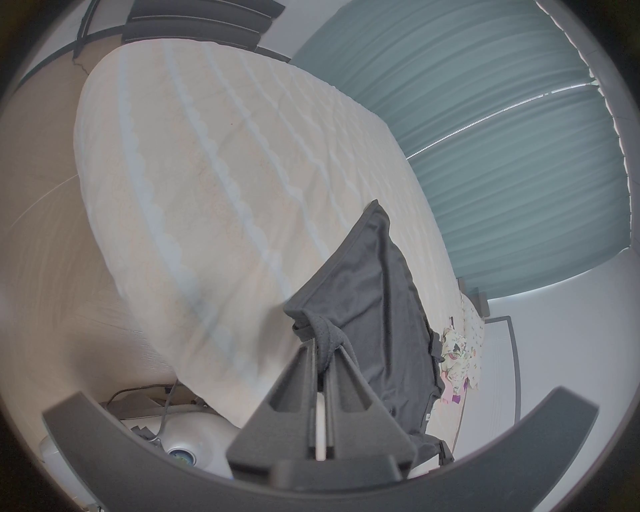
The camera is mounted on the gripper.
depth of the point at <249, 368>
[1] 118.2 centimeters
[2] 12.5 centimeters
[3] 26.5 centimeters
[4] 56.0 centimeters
2
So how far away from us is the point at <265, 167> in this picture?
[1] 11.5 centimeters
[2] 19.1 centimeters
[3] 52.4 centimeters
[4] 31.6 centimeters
2
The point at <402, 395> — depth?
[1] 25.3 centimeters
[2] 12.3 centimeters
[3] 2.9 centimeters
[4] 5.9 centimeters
1
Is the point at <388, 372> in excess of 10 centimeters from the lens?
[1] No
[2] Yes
2
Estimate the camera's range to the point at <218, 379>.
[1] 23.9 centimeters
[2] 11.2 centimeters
2
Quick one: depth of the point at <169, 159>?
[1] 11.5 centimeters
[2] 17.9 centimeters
1
